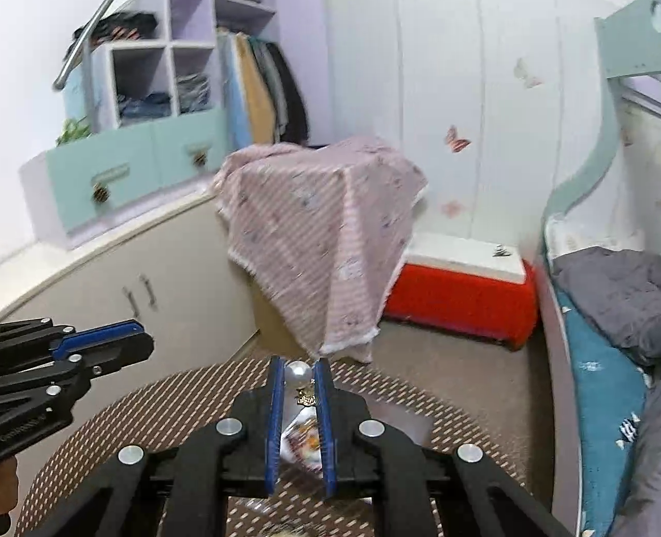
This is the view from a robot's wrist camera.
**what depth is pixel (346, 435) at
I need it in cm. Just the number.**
7.2

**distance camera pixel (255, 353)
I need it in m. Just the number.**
1.370

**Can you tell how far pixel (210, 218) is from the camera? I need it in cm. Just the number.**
103.6

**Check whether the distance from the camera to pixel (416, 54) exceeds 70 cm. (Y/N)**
Y.

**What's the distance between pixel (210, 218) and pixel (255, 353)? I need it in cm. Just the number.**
65.3

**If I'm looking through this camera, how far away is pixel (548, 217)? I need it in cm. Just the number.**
127.7

